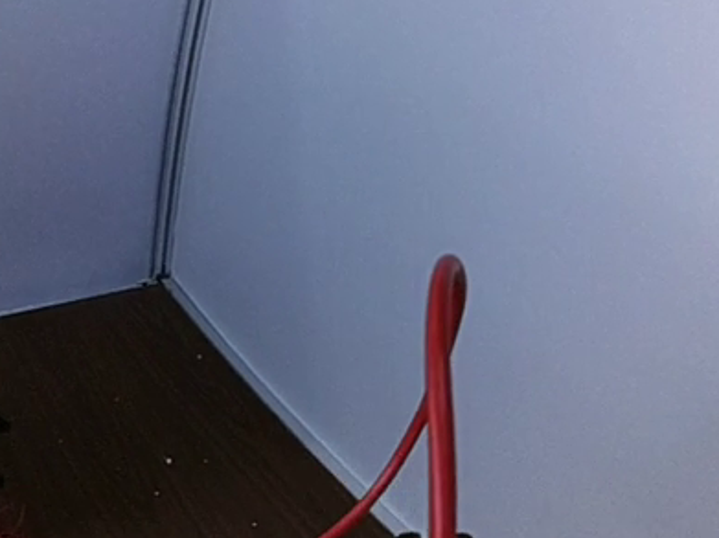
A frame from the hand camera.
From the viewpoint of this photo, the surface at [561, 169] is 20.4 inches away.
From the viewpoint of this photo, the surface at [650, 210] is 18.4 inches away.
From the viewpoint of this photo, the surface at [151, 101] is 37.2 inches away.
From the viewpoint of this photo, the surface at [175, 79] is 37.2 inches away.
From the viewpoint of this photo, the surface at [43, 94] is 31.9 inches away.
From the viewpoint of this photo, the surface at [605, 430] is 20.9 inches away.
